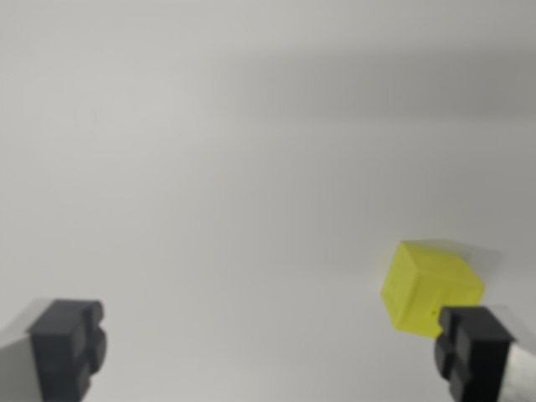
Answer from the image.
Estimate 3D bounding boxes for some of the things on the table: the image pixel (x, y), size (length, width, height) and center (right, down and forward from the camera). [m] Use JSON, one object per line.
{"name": "yellow cube", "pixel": [420, 280], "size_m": [0.057, 0.056, 0.053], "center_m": [0.129, 0.070, 0.346]}

